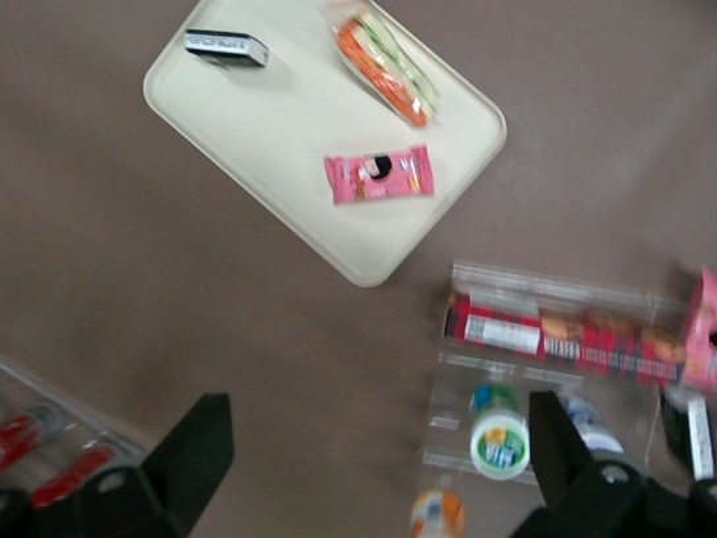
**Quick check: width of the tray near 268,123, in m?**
0.268m

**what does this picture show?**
a robot gripper's view of a brown surface with some packaged food on a tray and more food and drinks in clear bins.

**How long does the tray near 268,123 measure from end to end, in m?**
0.389m

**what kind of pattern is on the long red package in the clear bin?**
a dark plaid or checked pattern

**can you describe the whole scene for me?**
a cream tray with rounded corners sits on a brown surface, holding a wrapped sandwich, a pink packet and a small black and white item. clear bins at the lower right and lower left hold packaged snacks and bottles. two black gripper fingers reach in from the bottom of the view.

